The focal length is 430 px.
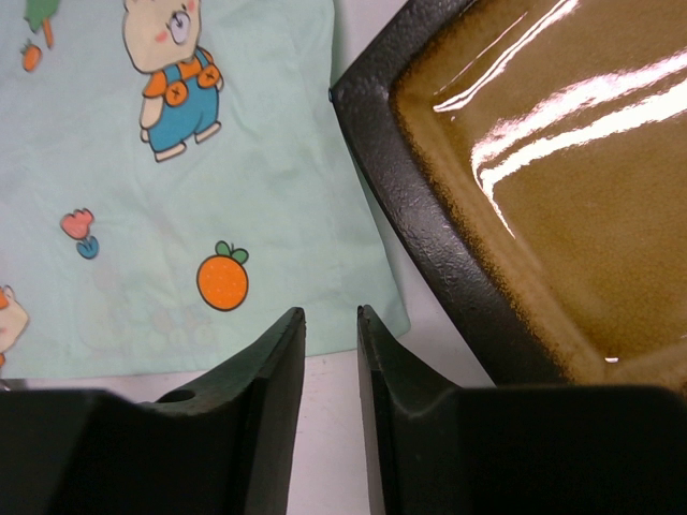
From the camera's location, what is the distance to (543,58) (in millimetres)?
162

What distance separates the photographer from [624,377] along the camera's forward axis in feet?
0.494

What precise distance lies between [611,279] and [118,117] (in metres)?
0.298

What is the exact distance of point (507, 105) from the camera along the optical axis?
0.169 metres

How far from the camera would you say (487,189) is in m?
0.174

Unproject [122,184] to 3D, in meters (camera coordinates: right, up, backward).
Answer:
(-0.150, 0.052, -0.283)

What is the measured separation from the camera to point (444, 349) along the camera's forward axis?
0.194 meters

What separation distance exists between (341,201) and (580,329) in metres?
0.119

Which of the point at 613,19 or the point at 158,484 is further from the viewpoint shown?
the point at 613,19

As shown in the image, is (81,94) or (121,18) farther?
(81,94)

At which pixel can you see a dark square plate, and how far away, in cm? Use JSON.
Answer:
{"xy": [537, 193], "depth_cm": 16.6}

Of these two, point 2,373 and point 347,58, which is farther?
point 2,373

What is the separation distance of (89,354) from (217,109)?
0.688 feet

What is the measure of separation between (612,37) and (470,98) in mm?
52

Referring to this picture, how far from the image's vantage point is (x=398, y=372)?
3.46 inches

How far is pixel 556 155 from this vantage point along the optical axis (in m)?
0.163

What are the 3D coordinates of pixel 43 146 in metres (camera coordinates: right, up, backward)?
(-0.233, 0.088, -0.323)

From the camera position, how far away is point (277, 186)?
22.8cm
